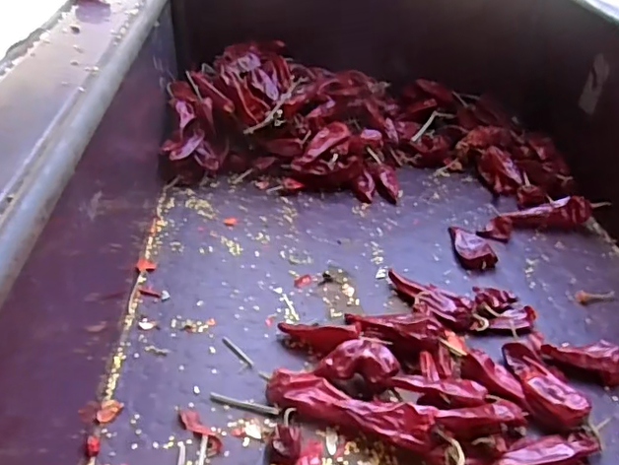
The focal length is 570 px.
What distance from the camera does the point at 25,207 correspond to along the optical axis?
285mm

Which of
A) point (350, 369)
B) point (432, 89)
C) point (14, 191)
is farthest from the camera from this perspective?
point (432, 89)

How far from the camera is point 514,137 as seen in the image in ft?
2.607

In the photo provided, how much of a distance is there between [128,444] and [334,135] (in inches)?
18.17

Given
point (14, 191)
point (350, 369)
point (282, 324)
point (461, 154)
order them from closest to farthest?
point (14, 191) → point (350, 369) → point (282, 324) → point (461, 154)

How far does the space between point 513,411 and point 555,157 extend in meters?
0.414

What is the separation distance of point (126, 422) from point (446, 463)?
0.797 ft

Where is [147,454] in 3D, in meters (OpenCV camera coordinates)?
(-0.120, 0.165, 0.424)

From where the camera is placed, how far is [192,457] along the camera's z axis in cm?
42.1

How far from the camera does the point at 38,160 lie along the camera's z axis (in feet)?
1.056

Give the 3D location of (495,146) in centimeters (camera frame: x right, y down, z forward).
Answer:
(25.2, -11.7, 77.6)

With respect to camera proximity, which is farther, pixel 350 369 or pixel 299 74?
pixel 299 74

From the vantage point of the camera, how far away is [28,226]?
0.907ft

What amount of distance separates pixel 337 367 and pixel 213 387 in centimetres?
10.5

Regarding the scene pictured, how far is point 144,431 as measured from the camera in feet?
1.443

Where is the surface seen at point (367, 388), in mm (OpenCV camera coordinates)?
(47, 127, 465)

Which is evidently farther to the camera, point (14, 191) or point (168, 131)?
point (168, 131)

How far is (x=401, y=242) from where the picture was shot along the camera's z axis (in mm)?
649

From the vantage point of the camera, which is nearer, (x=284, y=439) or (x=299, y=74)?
(x=284, y=439)

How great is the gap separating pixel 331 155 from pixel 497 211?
21.9 cm

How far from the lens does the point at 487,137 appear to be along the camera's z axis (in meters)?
0.789

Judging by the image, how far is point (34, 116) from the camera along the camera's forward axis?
1.208 ft

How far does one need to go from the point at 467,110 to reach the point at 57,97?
0.639 metres
